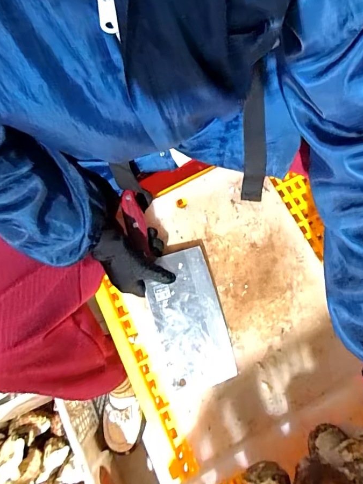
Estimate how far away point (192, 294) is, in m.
0.462
